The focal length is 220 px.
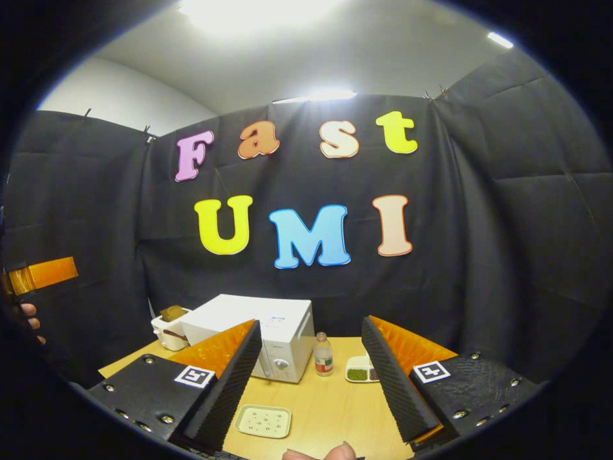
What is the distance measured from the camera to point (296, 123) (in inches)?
37.70

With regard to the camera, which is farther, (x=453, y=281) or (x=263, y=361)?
(x=453, y=281)

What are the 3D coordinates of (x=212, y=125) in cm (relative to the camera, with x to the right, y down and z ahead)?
(-57.0, -72.4, 103.1)

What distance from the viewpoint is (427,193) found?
80.9cm

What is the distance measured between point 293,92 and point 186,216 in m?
2.702

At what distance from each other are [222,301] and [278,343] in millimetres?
319

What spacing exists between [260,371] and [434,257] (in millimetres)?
823

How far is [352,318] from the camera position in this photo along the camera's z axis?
2.598 ft

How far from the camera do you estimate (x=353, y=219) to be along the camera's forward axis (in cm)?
85.0

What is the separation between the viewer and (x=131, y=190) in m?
0.915

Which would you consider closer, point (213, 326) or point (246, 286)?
point (213, 326)

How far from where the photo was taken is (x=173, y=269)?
972 mm

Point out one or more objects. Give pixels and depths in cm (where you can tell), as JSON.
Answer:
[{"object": "small bottle", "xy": [324, 354], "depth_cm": 52.9}, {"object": "microwave oven", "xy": [264, 336]}]

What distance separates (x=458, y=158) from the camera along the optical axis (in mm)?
728

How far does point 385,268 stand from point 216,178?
3.056 feet

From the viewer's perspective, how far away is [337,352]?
2.187ft

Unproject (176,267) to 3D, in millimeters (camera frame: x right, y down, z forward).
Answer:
(-706, 226, 969)

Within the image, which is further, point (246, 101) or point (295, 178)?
point (246, 101)
